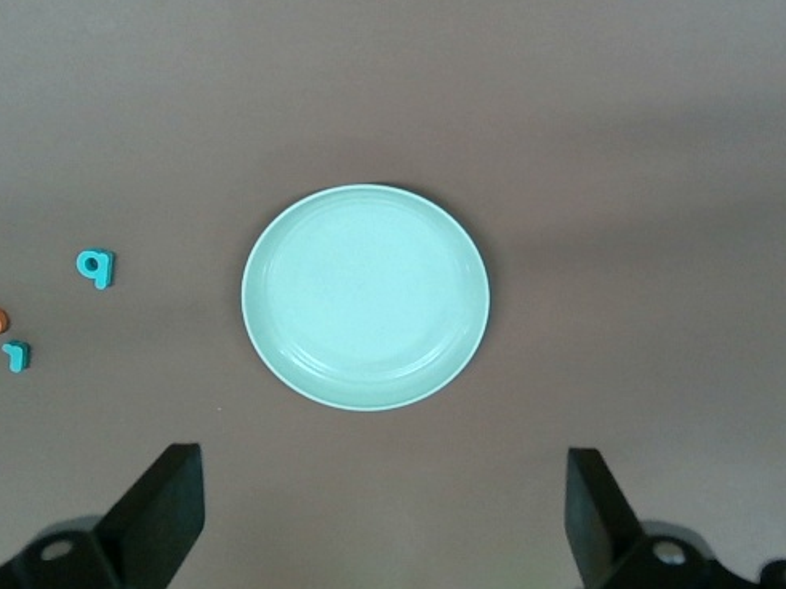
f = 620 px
Input: For the green plate, is its width over 11cm? True or false?
Output: true
Input: Checking: how far is the green plate from my camera right now? I need it in centimetres. Round it. Just the number.
Output: 52
